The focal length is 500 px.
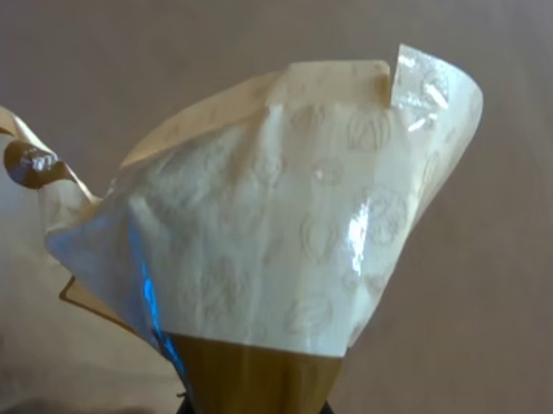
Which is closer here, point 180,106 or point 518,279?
point 180,106

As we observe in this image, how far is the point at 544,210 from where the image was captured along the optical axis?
0.730 ft

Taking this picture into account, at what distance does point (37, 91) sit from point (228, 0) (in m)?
0.077

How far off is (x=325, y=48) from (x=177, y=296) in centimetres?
14.3

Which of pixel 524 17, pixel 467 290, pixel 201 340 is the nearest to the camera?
pixel 201 340

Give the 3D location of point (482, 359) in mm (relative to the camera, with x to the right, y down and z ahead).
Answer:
(98, 72, 238)

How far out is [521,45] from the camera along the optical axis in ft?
0.660

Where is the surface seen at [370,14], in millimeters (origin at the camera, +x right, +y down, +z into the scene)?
(36, -73, 190)

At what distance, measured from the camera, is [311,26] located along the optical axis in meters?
0.188

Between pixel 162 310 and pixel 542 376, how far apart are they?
236mm

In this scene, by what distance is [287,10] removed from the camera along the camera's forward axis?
0.185 metres

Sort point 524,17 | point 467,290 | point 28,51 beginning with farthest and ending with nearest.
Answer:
point 467,290, point 524,17, point 28,51

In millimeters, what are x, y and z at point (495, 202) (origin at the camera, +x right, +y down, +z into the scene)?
(95, -2, 218)

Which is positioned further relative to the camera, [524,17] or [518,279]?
[518,279]

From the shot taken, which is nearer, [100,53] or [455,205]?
[100,53]

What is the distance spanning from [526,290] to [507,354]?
33 mm

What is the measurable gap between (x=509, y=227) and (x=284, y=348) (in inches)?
7.23

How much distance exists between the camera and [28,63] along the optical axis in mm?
178

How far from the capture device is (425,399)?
0.238 metres

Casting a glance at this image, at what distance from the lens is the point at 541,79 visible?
0.206 meters

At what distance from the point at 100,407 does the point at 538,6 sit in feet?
0.697

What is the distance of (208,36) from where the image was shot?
0.602 ft

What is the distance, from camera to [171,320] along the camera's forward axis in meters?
0.072
